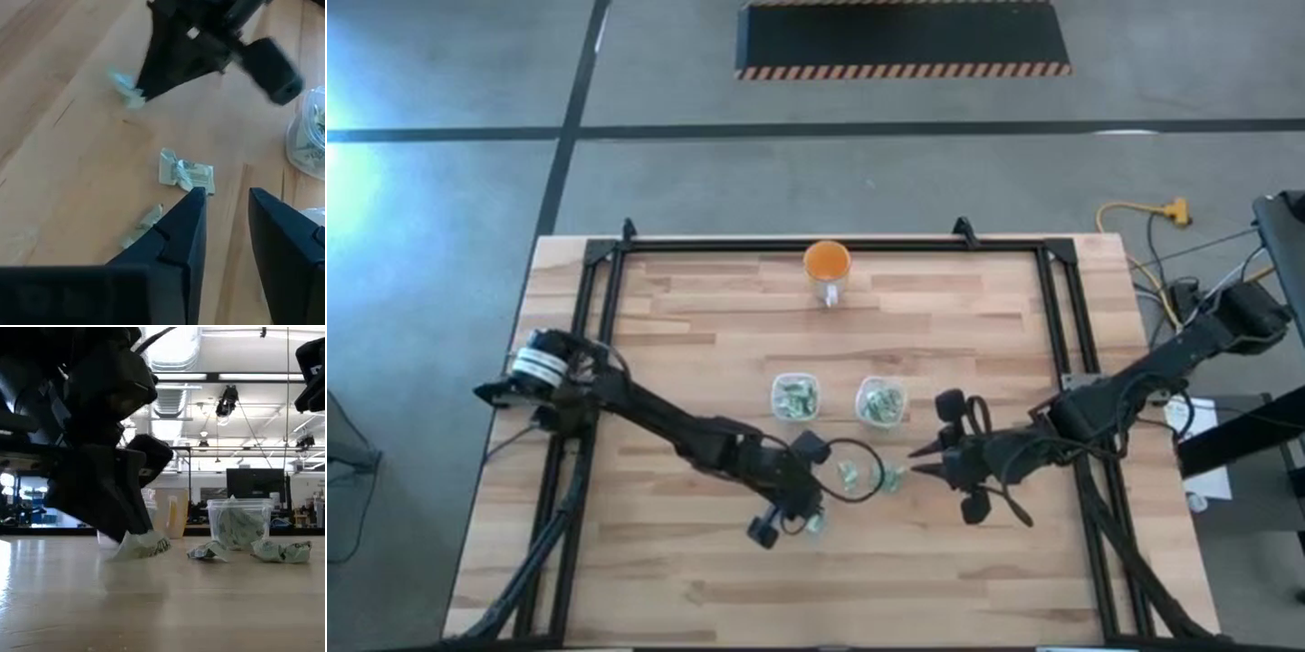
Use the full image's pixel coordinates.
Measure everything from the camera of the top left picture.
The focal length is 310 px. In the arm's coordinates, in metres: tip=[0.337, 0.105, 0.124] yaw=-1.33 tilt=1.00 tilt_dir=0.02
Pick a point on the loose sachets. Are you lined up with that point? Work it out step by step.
Loose sachets: at (185, 172)
Spot straight below the gripper: (156, 285)
Error right in the image ≈ 0.016 m
Error up in the image ≈ 0.091 m
Image right, in the arm's axes = (cos(yaw), sin(yaw)) = (cos(-1.33), sin(-1.33)) = (0.238, -0.971)
Image up, in the arm's axes = (-sin(yaw), cos(yaw)) = (0.971, 0.238)
Move = error right × image right + error up × image up = 0.016 × (0.238, -0.971) + 0.091 × (0.971, 0.238) = (0.092, 0.006) m
Target = tip + move = (0.337, 0.105) + (0.092, 0.006) = (0.429, 0.111) m
Length of the move = √(0.092² + 0.006²) = 0.092 m
Lined up (within 0.02 m)? 0.092 ≥ 0.02, so no
